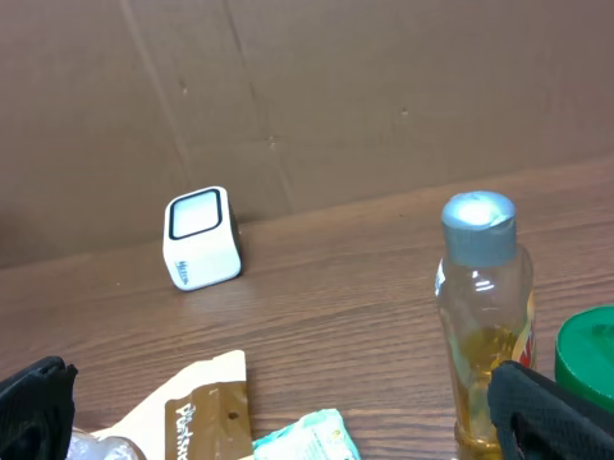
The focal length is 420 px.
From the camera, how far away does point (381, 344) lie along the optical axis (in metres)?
0.353

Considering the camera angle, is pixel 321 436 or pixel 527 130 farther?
pixel 527 130

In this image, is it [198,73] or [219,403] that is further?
[198,73]

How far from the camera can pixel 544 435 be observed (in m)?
0.078

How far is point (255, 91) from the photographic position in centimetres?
57.5

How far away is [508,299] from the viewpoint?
0.189 meters

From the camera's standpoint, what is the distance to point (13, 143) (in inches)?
26.86

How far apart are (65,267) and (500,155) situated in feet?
2.369

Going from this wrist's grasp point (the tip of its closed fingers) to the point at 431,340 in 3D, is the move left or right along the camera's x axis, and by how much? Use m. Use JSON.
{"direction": "right", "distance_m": 0.105}

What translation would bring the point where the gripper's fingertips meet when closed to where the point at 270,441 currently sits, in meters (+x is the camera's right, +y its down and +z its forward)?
(-0.020, 0.101, 0.170)

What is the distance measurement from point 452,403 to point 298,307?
0.602 feet

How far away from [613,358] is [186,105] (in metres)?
0.569

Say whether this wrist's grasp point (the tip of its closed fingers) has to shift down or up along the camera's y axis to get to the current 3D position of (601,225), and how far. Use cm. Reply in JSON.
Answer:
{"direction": "up", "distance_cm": 3.9}

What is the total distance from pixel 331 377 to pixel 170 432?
127 millimetres

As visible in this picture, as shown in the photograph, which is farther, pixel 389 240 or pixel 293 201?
pixel 293 201

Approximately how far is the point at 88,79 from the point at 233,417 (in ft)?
1.805

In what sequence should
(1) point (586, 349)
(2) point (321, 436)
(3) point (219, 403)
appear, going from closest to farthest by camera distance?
(1) point (586, 349), (2) point (321, 436), (3) point (219, 403)

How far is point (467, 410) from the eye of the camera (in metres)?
0.227

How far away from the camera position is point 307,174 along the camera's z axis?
62.1 cm

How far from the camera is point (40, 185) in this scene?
2.345ft

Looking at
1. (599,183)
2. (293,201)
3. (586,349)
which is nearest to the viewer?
(586,349)

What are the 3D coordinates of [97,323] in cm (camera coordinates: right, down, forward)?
(-26.3, 11.8, 51.1)

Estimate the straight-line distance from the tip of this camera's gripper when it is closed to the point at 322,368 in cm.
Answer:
26.5

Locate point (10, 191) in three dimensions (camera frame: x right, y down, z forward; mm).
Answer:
(-541, -71, 732)

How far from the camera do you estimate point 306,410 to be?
312 millimetres

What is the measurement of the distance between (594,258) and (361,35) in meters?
0.361

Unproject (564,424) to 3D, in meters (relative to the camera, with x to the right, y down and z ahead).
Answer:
(0.044, 0.033, 0.072)
